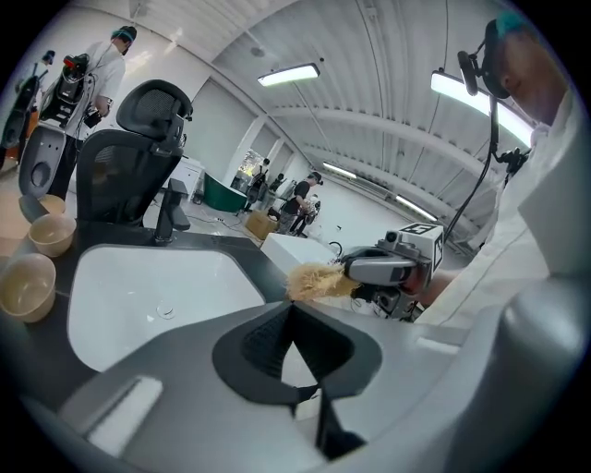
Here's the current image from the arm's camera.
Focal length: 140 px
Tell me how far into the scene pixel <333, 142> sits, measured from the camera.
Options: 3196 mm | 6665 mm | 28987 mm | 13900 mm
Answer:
3196 mm
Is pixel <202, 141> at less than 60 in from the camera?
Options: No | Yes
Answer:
No
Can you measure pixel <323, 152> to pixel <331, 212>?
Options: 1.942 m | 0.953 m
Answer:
1.942 m
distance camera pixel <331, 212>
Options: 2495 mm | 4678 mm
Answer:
4678 mm
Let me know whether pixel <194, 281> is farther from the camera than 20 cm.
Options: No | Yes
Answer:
Yes
